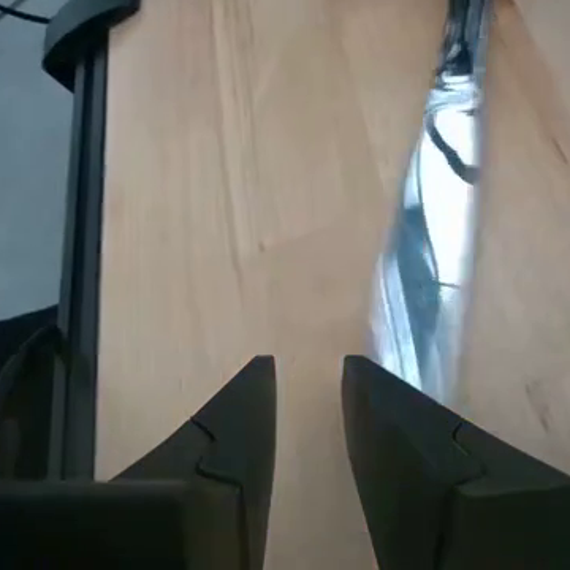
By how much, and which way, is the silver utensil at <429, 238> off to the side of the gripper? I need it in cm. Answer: 2.9 cm to the right
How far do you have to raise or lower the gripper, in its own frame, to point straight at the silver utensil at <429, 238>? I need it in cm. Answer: 2.3 cm up
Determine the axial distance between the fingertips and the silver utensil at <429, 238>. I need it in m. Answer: 0.024 m
